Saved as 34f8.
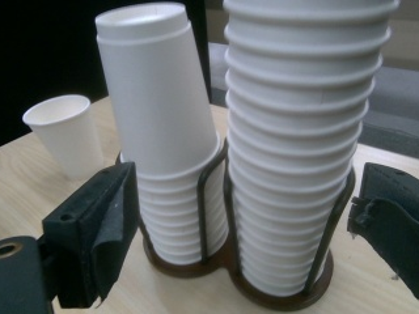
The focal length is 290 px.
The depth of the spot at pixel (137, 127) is 20.6 cm.
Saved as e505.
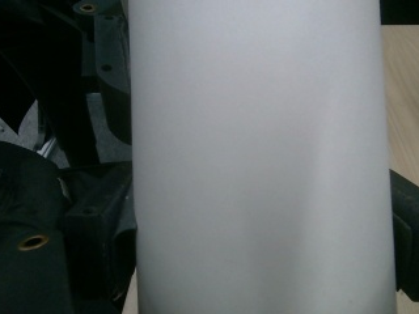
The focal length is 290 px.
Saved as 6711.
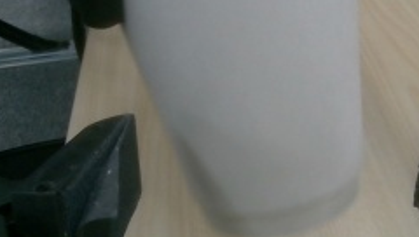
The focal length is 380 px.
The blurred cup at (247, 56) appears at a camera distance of 10.7 cm.
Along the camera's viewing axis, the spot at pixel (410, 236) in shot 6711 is 19.1 cm out.
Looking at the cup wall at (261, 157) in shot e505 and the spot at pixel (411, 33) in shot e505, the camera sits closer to the cup wall at (261, 157) in shot e505.
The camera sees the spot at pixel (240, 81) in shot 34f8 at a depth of 15.2 cm.
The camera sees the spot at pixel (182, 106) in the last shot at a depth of 12.1 cm.
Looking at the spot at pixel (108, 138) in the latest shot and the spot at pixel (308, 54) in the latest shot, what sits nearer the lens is the spot at pixel (108, 138) in the latest shot.
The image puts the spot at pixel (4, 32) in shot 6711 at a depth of 124.7 cm.
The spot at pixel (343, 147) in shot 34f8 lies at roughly 15.5 cm from the camera.
